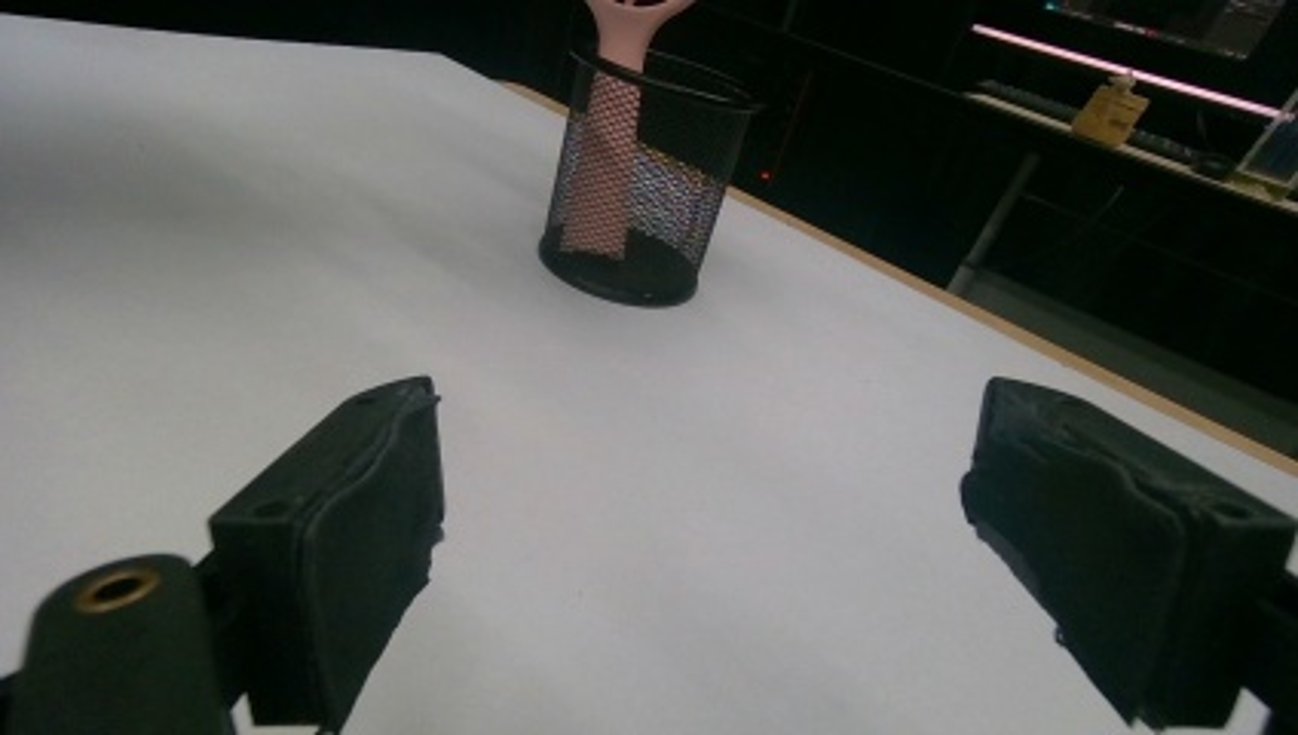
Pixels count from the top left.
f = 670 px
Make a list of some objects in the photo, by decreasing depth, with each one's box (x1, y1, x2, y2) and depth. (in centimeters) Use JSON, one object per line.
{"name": "pink plastic utensil", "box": [560, 0, 695, 260], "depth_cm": 30.0}
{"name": "black mesh pen holder", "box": [539, 52, 756, 306], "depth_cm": 28.0}

